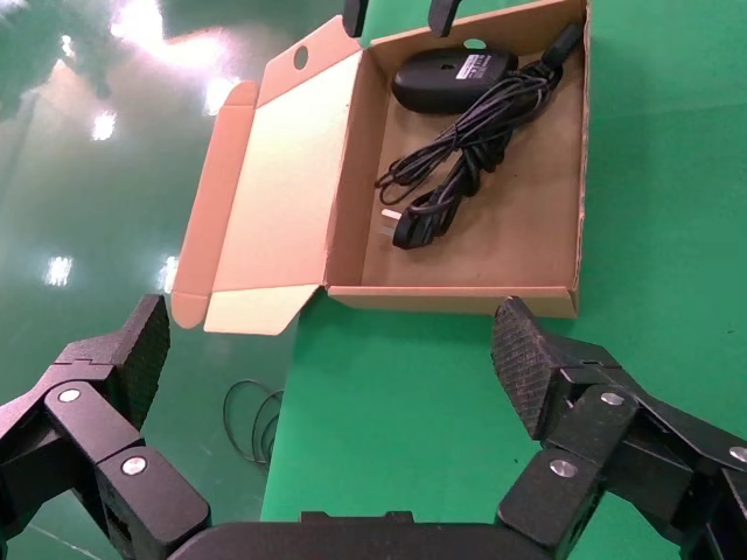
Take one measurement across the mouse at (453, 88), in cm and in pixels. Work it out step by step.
Real span ~ 5.7 cm
Endpoints: (453, 114), (455, 47)
Span in the image = sqrt((455 - 453)**2 + (114 - 47)**2) = 67 px
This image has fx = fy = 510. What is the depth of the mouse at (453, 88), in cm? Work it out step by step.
Distance from the camera = focal length * real span / span in the image = 510 * 5.7 / 67 = 43.4 cm
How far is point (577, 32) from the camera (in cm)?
38.1
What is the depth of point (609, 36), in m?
0.397
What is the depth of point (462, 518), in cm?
35.7
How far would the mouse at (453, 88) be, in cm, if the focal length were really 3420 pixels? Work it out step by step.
Distance from the camera = focal length * real span / span in the image = 3420 * 5.7 / 67 = 291.0 cm
